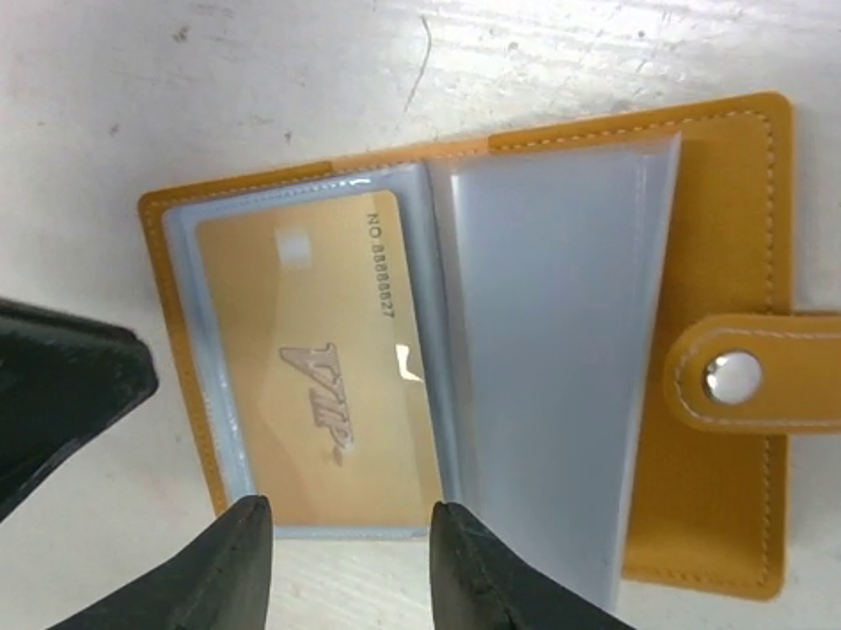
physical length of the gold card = 8.6 cm
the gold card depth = 18.9 cm
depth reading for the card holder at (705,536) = 18.5 cm
